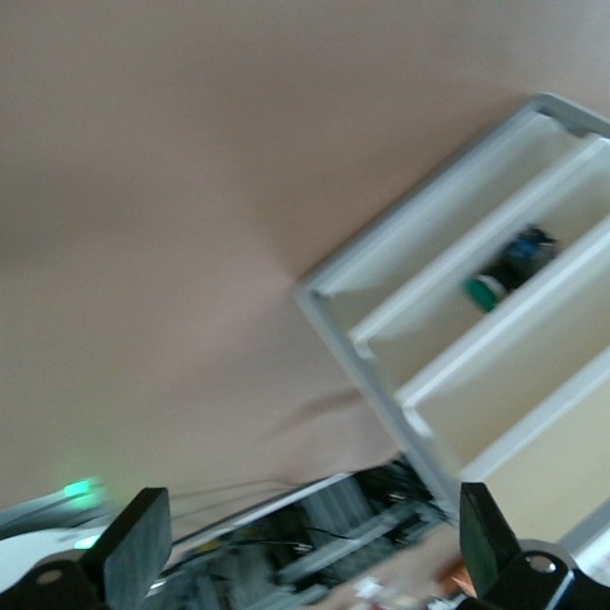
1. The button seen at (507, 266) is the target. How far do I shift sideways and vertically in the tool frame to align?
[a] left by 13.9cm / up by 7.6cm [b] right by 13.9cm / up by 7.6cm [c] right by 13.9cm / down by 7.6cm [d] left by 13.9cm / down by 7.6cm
b
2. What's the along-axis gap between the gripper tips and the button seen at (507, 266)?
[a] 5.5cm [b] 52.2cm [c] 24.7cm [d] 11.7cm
c
